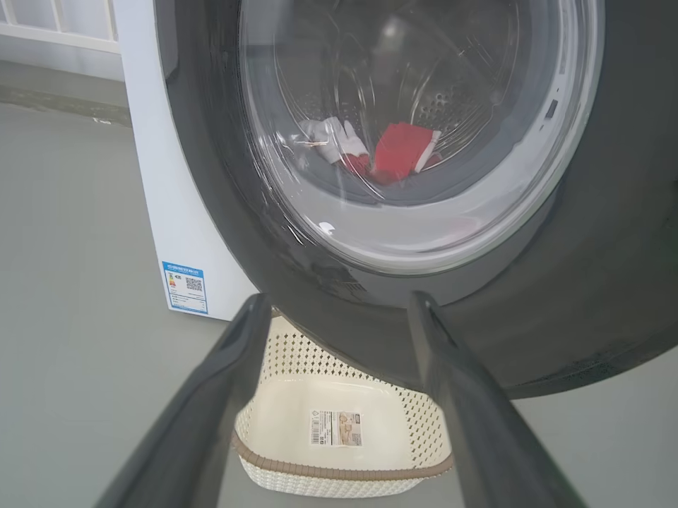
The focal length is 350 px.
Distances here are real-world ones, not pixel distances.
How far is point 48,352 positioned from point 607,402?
97.6 cm

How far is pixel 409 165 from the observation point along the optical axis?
0.47 meters

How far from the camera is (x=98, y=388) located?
0.51 meters

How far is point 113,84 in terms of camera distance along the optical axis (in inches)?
42.70

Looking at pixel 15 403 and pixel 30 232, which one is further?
pixel 30 232

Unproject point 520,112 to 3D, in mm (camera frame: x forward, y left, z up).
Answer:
(372, -199, 155)

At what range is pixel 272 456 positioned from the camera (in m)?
0.48

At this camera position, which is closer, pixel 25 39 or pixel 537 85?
pixel 537 85

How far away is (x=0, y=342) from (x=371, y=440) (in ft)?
2.00

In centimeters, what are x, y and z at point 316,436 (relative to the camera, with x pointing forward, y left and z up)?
(50.5, 3.3, -26.5)

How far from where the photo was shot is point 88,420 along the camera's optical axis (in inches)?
18.77

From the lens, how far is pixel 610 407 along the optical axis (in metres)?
0.63

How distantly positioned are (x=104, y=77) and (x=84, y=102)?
13.2 centimetres

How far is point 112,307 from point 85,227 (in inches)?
10.37

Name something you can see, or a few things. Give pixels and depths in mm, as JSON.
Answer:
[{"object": "white railing", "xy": [7, 32], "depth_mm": 941}]

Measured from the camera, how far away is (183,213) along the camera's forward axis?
0.48 m

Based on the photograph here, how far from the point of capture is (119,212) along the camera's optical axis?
2.679 feet

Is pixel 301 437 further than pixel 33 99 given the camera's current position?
No
